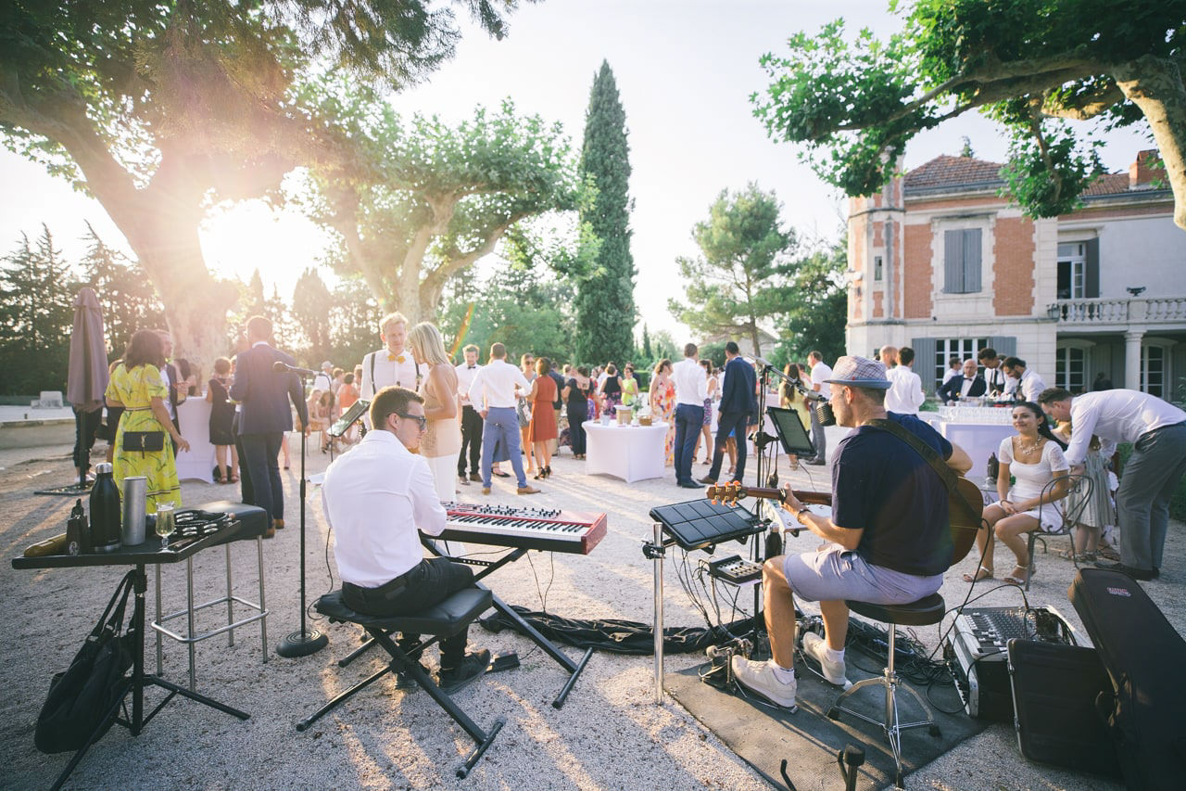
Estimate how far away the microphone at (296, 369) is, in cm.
336.7
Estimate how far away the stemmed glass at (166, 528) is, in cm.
270.7
